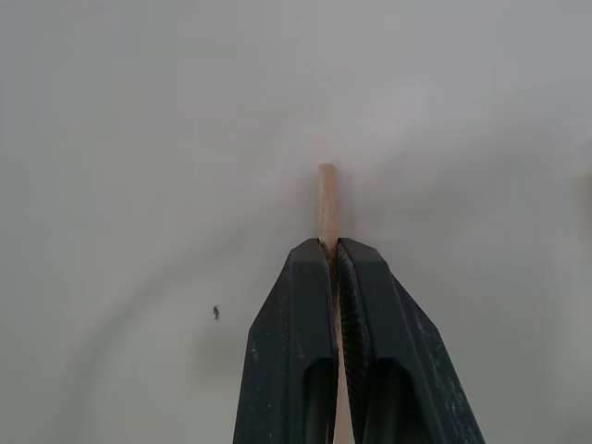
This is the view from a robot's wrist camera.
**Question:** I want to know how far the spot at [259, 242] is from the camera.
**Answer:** In camera coordinates, the spot at [259, 242] has a depth of 10.3 centimeters.

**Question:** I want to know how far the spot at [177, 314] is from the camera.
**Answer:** In camera coordinates, the spot at [177, 314] has a depth of 10.4 centimeters.

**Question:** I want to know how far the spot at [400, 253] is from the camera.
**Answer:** In camera coordinates, the spot at [400, 253] has a depth of 10.2 centimeters.

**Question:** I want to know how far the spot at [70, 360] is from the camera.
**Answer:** In camera coordinates, the spot at [70, 360] has a depth of 10.6 centimeters.

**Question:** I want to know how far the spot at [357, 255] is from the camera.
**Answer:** In camera coordinates, the spot at [357, 255] has a depth of 8.4 centimeters.

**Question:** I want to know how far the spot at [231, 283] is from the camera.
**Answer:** In camera coordinates, the spot at [231, 283] has a depth of 10.3 centimeters.

